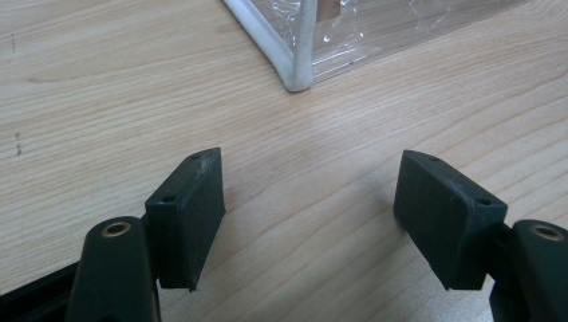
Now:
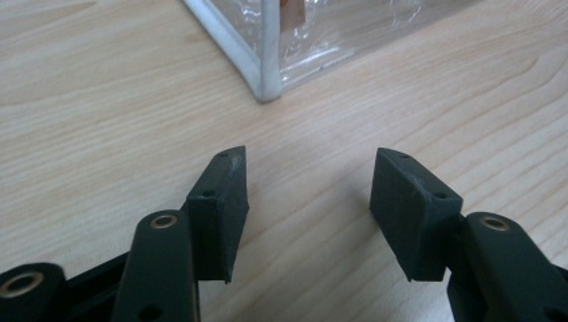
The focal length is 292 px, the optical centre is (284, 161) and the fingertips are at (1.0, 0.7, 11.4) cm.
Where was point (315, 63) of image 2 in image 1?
[346, 58]
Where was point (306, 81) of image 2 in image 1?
[336, 74]
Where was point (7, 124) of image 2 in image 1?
[44, 99]
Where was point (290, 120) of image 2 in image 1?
[318, 110]
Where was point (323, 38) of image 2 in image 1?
[355, 34]
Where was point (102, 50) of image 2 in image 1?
[137, 35]
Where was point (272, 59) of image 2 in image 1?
[306, 48]
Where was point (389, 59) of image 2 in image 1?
[419, 58]
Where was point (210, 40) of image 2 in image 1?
[243, 31]
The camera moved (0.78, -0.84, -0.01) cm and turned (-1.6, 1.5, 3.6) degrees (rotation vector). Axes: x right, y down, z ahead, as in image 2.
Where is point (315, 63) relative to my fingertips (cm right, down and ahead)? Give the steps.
Same point in image 1: (346, 58)
Lens distortion: small
With the camera's turn undone = (346, 58) rotated by (1.6, -1.5, -3.6) degrees = (332, 46)
Parallax in x = 332 - 315 = 17 px
Pixels from centre = 332 - 284 = 48 px
Depth = (focal length * move right - pixels from centre * move ahead) / parallax = (292 * 0.78 - 48 * (-0.01)) / 17 = (227.76 - (-0.48)) / 17 = 228.24 / 17 = 13.4 cm
Right of the camera = (x - centre x) * depth / focal length = (315 - 284) * 13.4 / 292 = 1.4 cm
Down from the camera = (y - centre y) * depth / focal length = (63 - 161) * 13.4 / 292 = -4.5 cm
From the fingertips = (right, down, depth) - fingertips = (1.4, -4.5, 13.4) - (1.0, 0.7, 11.4) = (0.4, -5.2, 2.0) cm
Would closing now pinch that exact spot? no
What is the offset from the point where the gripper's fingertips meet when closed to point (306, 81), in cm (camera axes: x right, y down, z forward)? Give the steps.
Same point in image 1: (336, 74)
Lens distortion: small
With the camera's turn undone = (336, 74) rotated by (1.6, -1.5, -3.6) degrees = (323, 63)
Parallax in y = 63 - 81 = -18 px
Pixels from centre = 63 - 161 = -98 px
Depth = (focal length * move down - pixels from centre * move ahead) / parallax = (292 * (-0.84) - (-98) * (-0.01)) / (-18) = (-245.28 - 0.98) / (-18) = -246.26 / (-18) = 13.7 cm
Right of the camera = (x - centre x) * depth / focal length = (306 - 284) * 13.7 / 292 = 1.0 cm
Down from the camera = (y - centre y) * depth / focal length = (81 - 161) * 13.7 / 292 = -3.8 cm
From the fingertips = (right, down, depth) - fingertips = (1.0, -3.8, 13.7) - (1.0, 0.7, 11.4) = (0.0, -4.5, 2.3) cm
Would closing now pinch that exact spot? no
